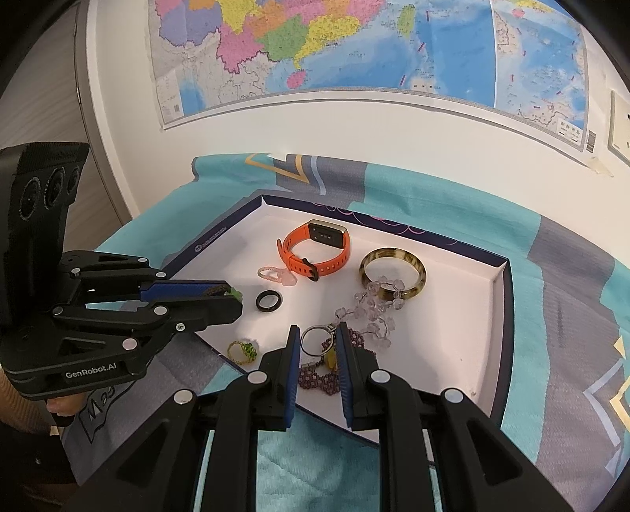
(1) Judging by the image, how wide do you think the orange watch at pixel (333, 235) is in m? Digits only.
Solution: 0.067
